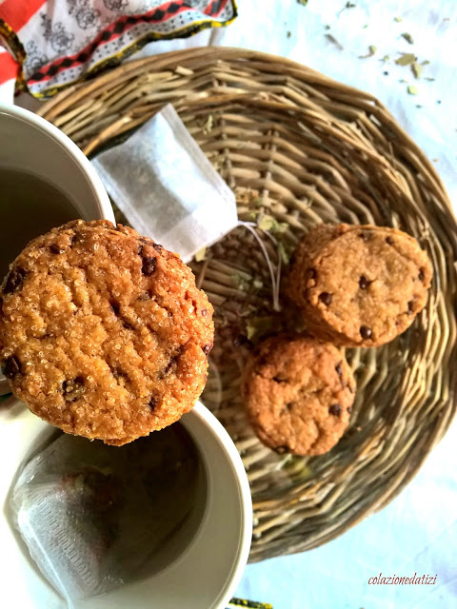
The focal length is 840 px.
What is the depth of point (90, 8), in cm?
35.2
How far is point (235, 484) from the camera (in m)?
0.26
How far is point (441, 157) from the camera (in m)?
0.42
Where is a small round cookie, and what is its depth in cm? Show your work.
Position in the image: (358, 282)
Endpoints: (289, 280), (428, 285)
Apparent size = √((428 - 289)² + (285 - 280)²) = 139 px
True size ≈ 5.8 cm
Depth = focal length × true size / apparent size = 840 × 5.8 / 139 = 35.1 cm
